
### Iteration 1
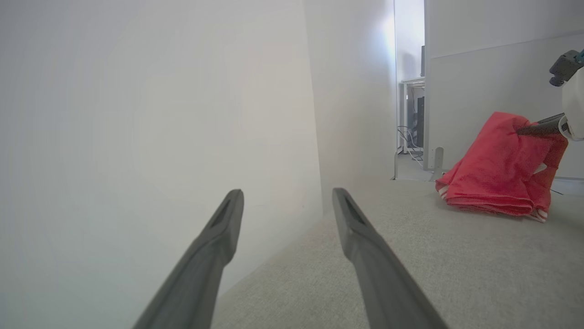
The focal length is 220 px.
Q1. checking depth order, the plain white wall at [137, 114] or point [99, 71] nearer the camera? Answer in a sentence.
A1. Of point [99, 71] and the plain white wall at [137, 114], the one nearer the lens is point [99, 71].

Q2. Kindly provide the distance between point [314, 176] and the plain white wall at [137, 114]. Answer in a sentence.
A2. The vector from point [314, 176] to the plain white wall at [137, 114] has a length of 17.9 in.


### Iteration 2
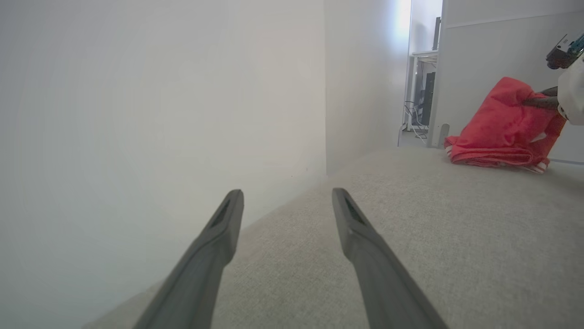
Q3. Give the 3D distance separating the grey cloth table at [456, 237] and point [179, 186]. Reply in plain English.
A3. Straight-line distance, the grey cloth table at [456, 237] to point [179, 186]: 14.0 in.

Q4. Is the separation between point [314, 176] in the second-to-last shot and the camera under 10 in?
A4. no

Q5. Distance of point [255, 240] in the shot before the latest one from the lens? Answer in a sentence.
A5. Along the camera's viewing axis, point [255, 240] in the shot before the latest one is 18.5 in out.


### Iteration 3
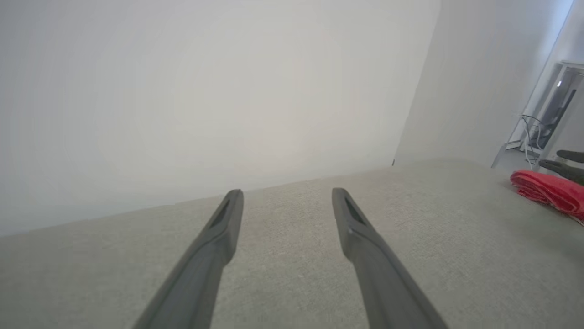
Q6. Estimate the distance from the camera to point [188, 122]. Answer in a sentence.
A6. The picture puts point [188, 122] at a depth of 16.4 in.

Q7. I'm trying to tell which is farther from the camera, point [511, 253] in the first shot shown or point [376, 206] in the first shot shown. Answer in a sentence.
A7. Seen from the camera, of point [511, 253] in the first shot shown and point [376, 206] in the first shot shown the further one is point [376, 206] in the first shot shown.

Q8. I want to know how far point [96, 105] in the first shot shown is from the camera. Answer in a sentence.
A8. Judging by eye, point [96, 105] in the first shot shown is 10.2 in from the camera.

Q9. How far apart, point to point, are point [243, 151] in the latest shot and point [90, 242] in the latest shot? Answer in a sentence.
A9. The distance from point [243, 151] in the latest shot to point [90, 242] in the latest shot is 11.4 in.

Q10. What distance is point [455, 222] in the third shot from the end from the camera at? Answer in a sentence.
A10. The estimated depth of point [455, 222] in the third shot from the end from the camera is 13.5 in.

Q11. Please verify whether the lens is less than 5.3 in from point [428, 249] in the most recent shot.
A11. no

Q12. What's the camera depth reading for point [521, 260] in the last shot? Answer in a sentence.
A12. Point [521, 260] in the last shot lies at roughly 9.8 in from the camera.

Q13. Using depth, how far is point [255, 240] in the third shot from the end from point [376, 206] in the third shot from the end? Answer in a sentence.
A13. From point [255, 240] in the third shot from the end to point [376, 206] in the third shot from the end it is 10.2 in.

